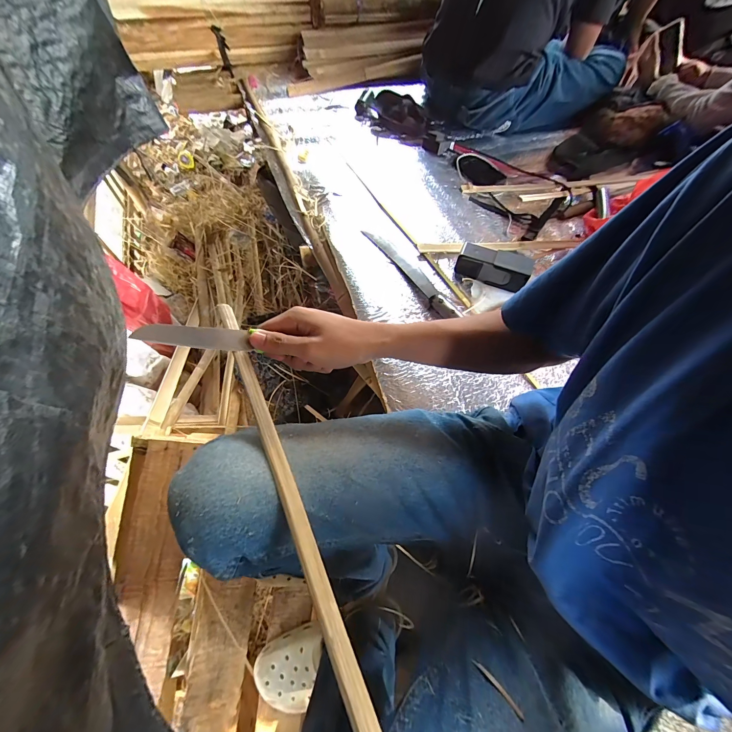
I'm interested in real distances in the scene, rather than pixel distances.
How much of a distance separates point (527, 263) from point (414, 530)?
1.984ft

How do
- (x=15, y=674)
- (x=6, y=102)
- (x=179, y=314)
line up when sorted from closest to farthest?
(x=15, y=674), (x=6, y=102), (x=179, y=314)

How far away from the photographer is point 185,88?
115.1 cm

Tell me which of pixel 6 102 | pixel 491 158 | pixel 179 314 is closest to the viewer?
pixel 6 102

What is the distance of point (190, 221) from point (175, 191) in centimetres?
42.8

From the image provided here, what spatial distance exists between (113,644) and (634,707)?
60.2 centimetres

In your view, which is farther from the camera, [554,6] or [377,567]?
[554,6]

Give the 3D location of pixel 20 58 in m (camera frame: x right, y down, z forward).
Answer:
(-0.767, -0.682, 0.684)

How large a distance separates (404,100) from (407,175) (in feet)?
1.423

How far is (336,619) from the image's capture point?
21.1cm

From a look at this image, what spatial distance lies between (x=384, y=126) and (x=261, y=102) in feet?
1.498

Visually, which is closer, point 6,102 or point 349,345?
point 349,345

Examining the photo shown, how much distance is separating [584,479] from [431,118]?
1.207 metres

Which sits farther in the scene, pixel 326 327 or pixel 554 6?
pixel 554 6

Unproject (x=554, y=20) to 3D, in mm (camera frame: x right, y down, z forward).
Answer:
(661, -1215, 1084)

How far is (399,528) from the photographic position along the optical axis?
311mm

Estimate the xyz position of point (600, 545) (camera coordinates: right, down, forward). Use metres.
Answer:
(0.193, 0.148, 0.254)

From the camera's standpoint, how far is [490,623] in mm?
307

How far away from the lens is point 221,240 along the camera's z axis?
133.3 centimetres

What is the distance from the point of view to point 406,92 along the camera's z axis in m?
1.094

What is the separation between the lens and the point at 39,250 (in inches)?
14.93

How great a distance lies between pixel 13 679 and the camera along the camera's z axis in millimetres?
220

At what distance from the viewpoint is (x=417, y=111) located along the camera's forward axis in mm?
1061
